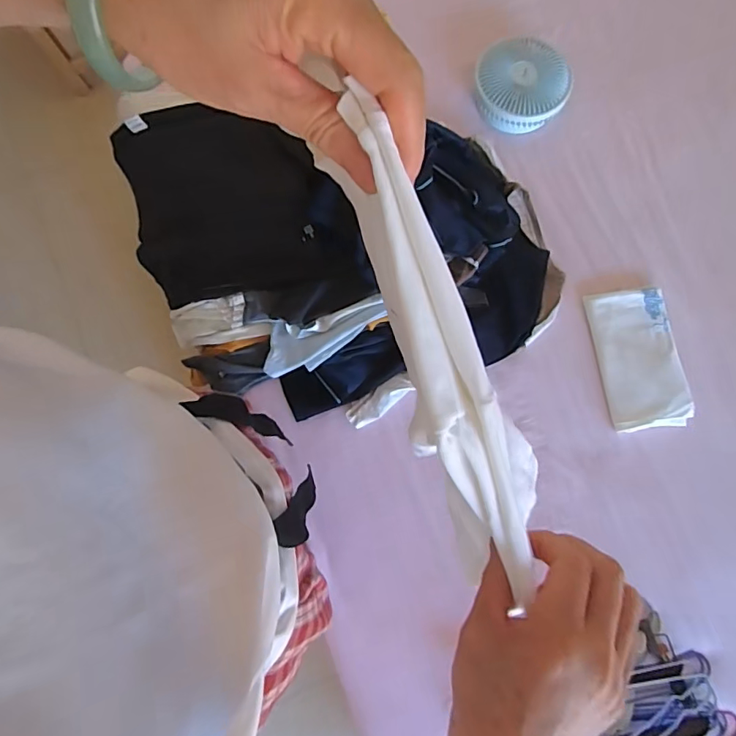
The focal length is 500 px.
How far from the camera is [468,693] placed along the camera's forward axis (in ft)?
0.823

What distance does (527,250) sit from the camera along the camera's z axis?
93.4 cm

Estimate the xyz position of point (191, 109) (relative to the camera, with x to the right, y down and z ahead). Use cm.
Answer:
(-34.1, -49.9, 96.8)

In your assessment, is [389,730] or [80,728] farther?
[389,730]

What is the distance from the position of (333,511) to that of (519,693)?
65.0 cm

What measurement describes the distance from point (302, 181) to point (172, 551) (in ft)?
2.484

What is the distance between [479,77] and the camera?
0.953 m

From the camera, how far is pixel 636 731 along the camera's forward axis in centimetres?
76.6

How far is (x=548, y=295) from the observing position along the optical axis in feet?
3.004

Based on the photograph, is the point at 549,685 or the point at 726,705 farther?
the point at 726,705

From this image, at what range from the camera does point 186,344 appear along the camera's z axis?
0.947 meters

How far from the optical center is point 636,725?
77.6 cm

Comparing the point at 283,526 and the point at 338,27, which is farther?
the point at 283,526

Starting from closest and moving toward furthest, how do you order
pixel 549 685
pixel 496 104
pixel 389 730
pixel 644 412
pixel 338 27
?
1. pixel 338 27
2. pixel 549 685
3. pixel 389 730
4. pixel 644 412
5. pixel 496 104

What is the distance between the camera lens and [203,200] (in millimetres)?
957

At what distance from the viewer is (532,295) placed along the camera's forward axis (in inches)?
36.12

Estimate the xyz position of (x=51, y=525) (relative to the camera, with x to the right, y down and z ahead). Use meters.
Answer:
(-0.122, 0.061, 0.194)

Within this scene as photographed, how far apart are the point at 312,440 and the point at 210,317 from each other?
28.4 cm

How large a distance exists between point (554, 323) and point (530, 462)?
59.1 centimetres

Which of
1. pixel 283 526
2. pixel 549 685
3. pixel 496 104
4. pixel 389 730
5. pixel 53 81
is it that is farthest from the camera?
pixel 53 81

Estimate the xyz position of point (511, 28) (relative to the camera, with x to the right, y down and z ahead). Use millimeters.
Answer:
(285, -677, 1000)

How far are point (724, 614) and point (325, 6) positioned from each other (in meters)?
1.055

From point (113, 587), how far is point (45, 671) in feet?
0.147
